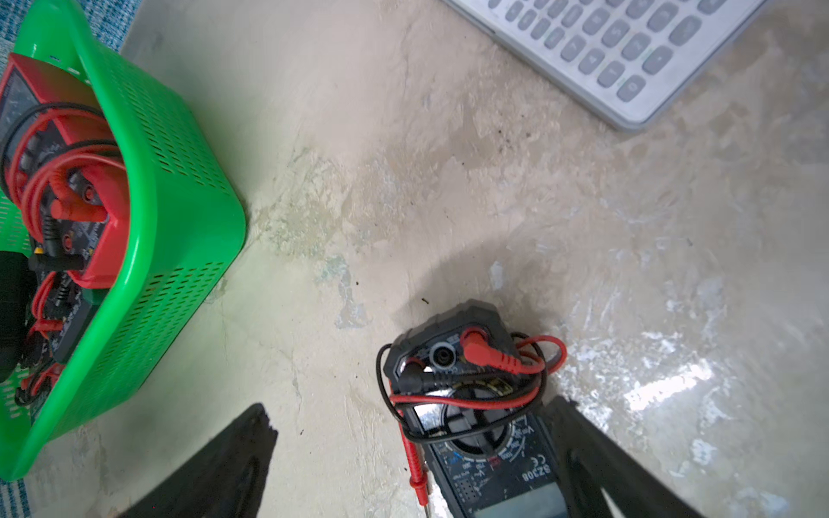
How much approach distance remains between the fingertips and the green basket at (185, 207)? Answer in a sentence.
To be level with the green basket at (185, 207), the gripper must still advance 14.0 cm.
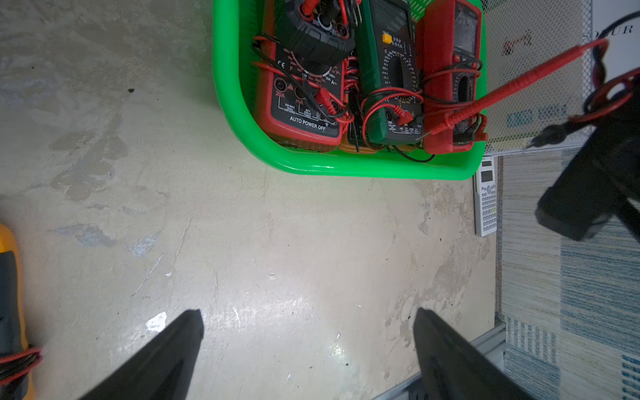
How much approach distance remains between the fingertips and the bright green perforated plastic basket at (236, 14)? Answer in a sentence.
To be level with the bright green perforated plastic basket at (236, 14), the gripper must still advance 12.2 cm.
